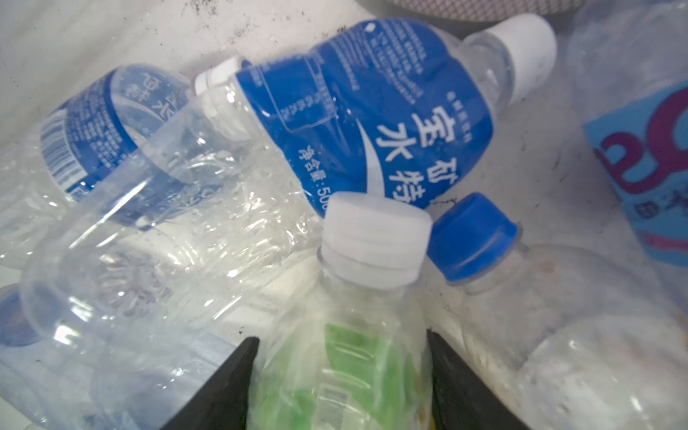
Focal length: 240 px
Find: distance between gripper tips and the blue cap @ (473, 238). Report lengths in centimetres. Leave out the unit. 6.3
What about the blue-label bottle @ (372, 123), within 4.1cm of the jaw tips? No
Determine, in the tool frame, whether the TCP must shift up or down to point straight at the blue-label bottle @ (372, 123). up
